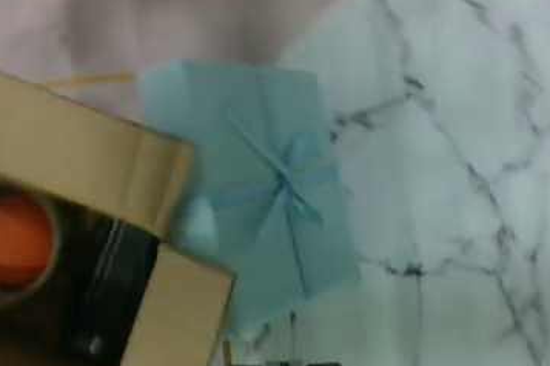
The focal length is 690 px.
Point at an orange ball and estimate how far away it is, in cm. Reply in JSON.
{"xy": [10, 231], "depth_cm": 44.2}
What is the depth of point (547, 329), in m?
0.511
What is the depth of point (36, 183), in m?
0.360
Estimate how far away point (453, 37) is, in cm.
51.7
